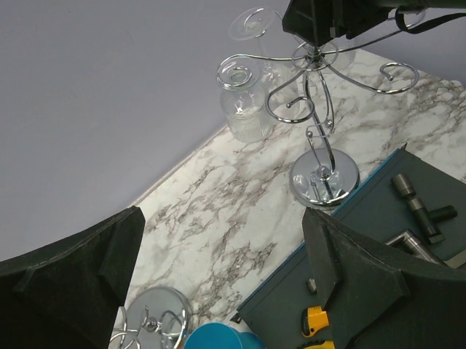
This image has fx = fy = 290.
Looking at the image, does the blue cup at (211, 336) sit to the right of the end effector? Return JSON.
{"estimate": false}
